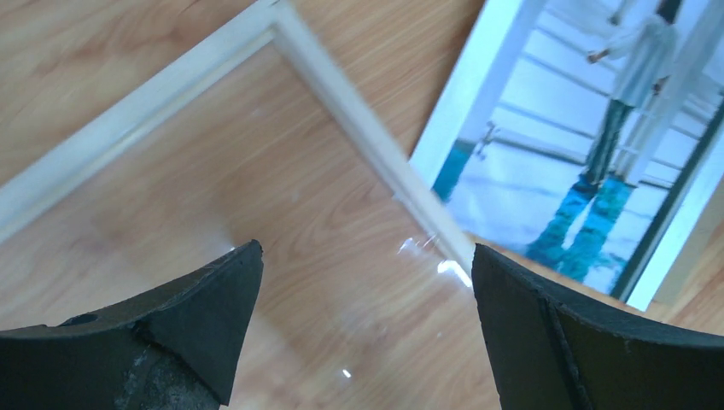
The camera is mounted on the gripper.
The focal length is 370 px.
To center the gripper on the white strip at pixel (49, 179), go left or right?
left
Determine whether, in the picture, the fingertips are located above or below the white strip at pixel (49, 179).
below
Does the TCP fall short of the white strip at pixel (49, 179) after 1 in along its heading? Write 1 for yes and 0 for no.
1
